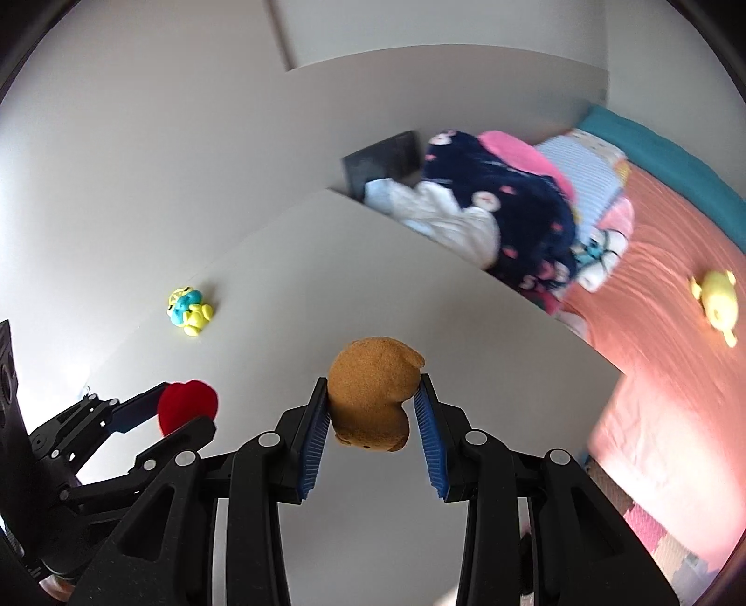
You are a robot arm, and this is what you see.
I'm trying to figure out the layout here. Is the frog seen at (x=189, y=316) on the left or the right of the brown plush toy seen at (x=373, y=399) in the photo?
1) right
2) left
2) left

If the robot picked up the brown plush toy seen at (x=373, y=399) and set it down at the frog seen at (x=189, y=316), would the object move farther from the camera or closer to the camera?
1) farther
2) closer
1) farther

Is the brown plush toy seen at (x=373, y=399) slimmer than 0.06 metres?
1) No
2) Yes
2) Yes

